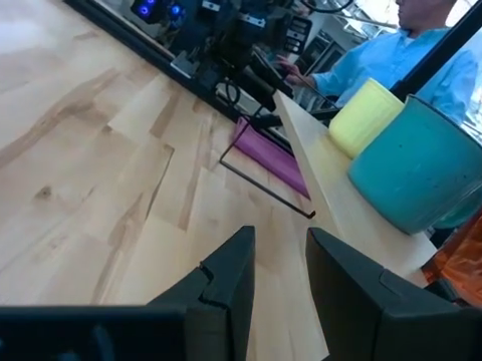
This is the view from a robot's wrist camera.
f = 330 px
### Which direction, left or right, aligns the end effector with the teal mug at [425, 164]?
Right.

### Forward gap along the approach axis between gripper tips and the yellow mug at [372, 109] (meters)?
0.322 m.

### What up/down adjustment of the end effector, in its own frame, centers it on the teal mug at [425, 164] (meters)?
Down by 0.027 m.

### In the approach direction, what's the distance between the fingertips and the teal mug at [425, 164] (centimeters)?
17.9 cm.

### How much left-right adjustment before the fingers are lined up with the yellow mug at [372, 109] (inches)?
Right by 5.5 in.

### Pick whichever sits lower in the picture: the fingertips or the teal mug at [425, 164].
The fingertips.

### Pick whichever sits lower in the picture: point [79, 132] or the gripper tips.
The gripper tips.

